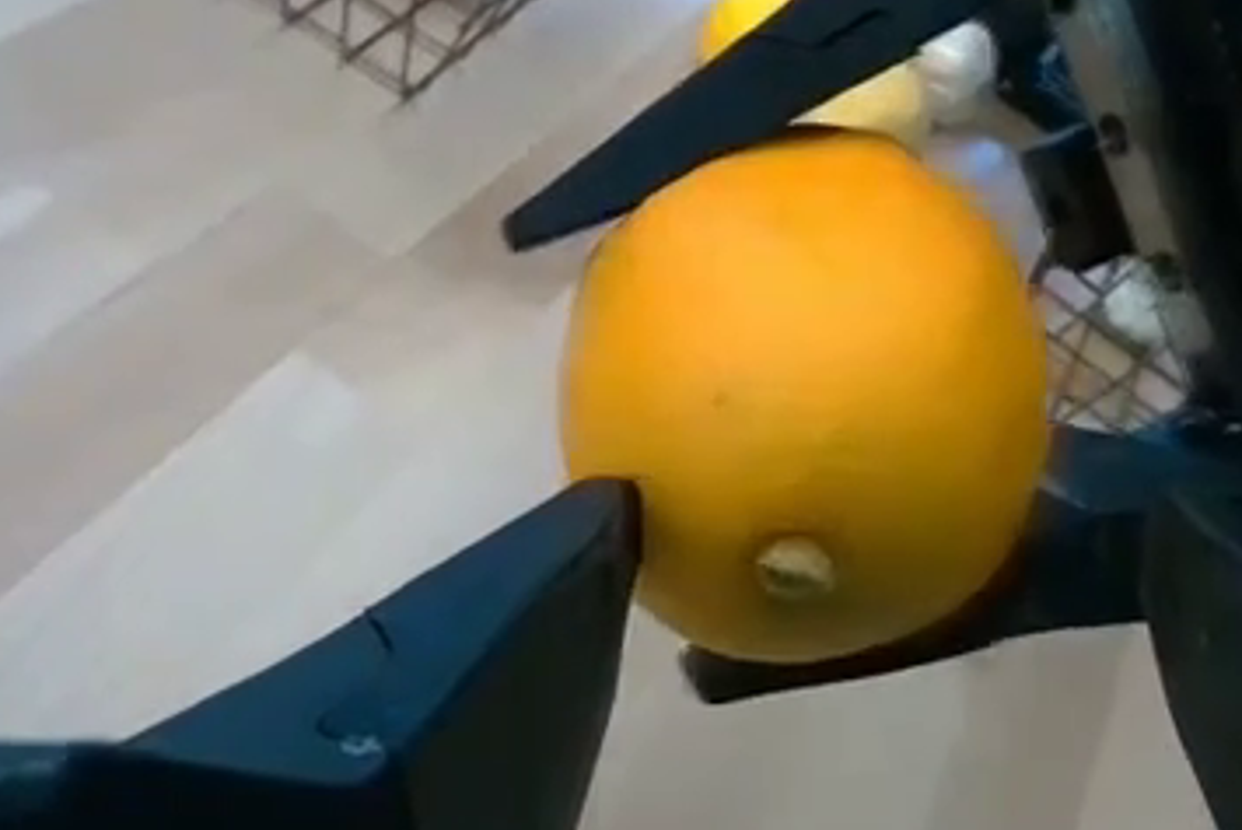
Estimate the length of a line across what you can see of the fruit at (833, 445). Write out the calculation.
True size ~ 5.4 cm
Opposite edges: (694, 173), (926, 628)
Size in pixels = sqrt((926 - 694)**2 + (628 - 173)**2) = 511 px
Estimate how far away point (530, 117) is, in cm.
43.4
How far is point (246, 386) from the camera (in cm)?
32.2
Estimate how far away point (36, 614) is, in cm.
26.7
